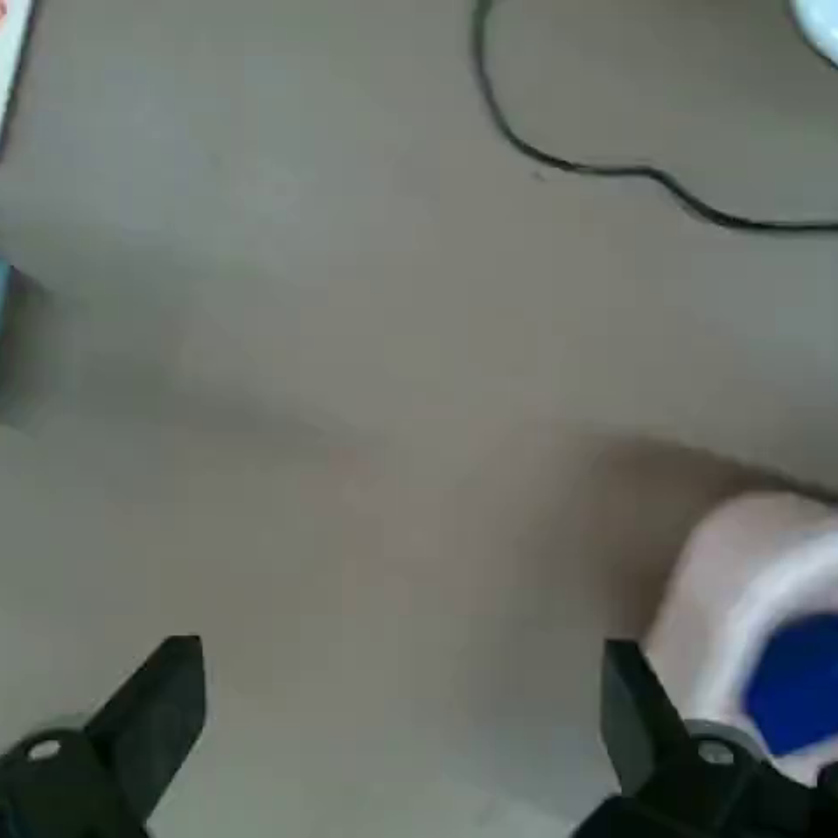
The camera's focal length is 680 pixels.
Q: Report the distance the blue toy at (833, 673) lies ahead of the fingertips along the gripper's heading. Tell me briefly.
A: 217 mm forward.
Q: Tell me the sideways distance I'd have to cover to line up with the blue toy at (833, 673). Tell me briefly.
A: That's 227 mm to the right.
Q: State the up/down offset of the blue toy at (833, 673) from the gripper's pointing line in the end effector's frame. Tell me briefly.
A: Target offset 117 mm down.
